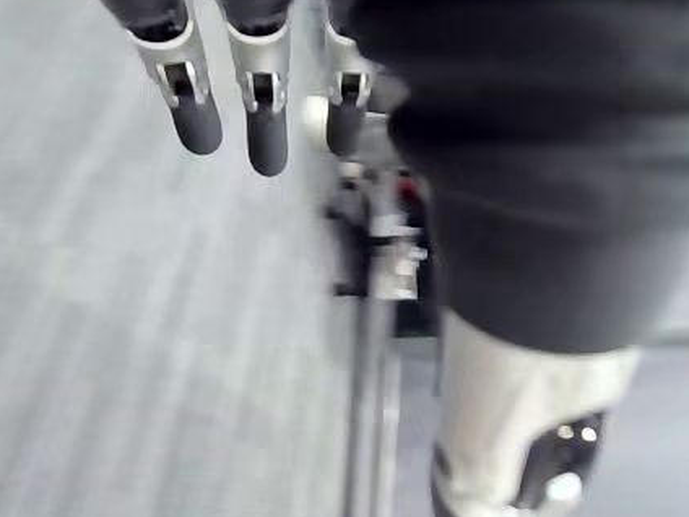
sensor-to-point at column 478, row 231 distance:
10.4 cm
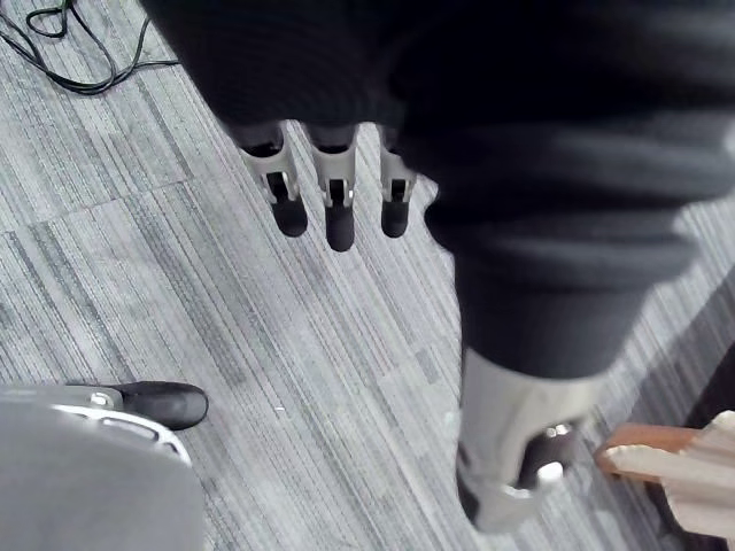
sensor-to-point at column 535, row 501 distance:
6.9 cm
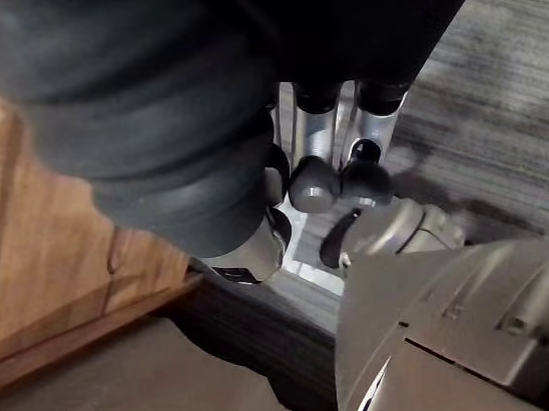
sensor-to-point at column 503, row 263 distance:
9.1 cm
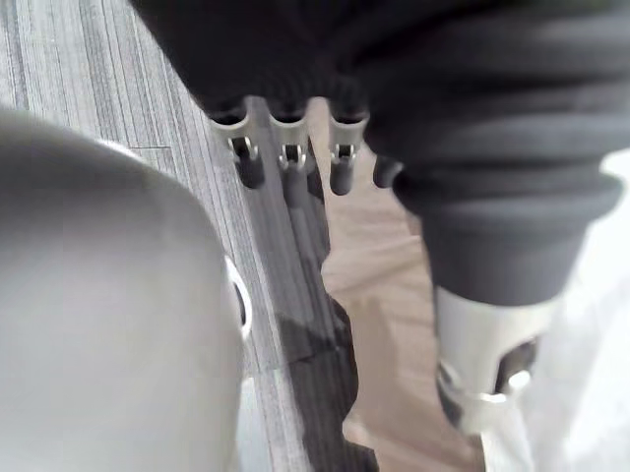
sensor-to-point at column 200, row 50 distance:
6.6 cm
